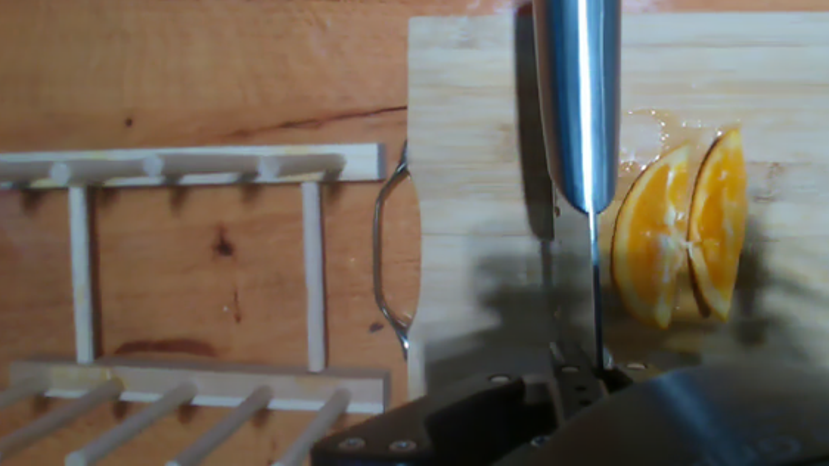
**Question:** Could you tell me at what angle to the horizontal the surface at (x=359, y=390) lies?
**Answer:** 33°

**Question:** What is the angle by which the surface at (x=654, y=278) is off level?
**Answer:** 6°

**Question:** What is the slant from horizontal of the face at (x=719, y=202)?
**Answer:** 10°

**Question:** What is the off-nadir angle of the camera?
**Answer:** 11°

